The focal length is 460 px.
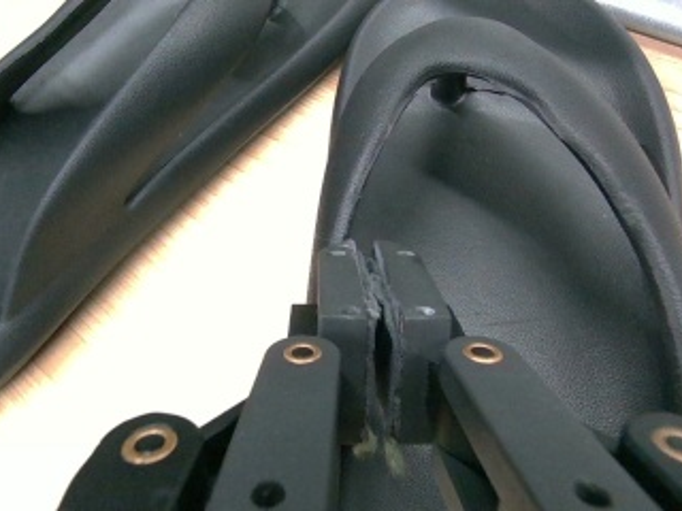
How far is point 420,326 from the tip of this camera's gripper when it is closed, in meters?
0.038

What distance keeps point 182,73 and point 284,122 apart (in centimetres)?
5.6

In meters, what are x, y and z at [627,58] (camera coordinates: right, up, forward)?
(0.086, 0.059, 0.140)

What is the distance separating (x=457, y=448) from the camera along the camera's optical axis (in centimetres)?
7.0

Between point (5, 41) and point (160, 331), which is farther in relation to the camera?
point (5, 41)

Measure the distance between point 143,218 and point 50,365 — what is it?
7.1 centimetres

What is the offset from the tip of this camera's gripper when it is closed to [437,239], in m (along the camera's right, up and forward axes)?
(0.026, 0.012, 0.040)

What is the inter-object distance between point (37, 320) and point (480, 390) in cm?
16.6

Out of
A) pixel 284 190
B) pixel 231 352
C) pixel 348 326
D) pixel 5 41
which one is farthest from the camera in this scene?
pixel 5 41

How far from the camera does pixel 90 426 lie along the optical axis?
0.169 meters

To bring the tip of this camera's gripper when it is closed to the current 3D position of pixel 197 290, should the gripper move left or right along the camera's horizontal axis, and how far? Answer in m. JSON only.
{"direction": "left", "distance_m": 0.062}

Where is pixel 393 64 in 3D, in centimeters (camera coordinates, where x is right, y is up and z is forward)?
(1.4, 5.2, 12.6)

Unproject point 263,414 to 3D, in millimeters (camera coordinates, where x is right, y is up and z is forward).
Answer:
(-10, -20, 58)

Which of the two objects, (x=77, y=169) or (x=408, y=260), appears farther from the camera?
(x=77, y=169)

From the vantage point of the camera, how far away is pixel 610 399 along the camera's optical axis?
111mm

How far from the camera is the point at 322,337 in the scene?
7.8 centimetres

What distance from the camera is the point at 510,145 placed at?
151mm

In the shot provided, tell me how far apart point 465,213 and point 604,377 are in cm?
6.3

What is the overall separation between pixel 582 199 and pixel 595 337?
0.128 feet

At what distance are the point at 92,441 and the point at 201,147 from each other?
11.6cm

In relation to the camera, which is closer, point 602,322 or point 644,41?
point 602,322

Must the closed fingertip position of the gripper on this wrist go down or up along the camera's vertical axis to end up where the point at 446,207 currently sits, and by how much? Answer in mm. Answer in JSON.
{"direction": "up", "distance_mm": 23}

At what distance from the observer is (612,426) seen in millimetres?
108

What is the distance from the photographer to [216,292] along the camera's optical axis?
17.8 cm

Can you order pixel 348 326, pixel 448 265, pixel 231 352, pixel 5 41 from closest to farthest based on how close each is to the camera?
pixel 348 326 → pixel 448 265 → pixel 231 352 → pixel 5 41

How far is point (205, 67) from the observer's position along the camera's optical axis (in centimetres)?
15.7

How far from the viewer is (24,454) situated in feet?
0.556
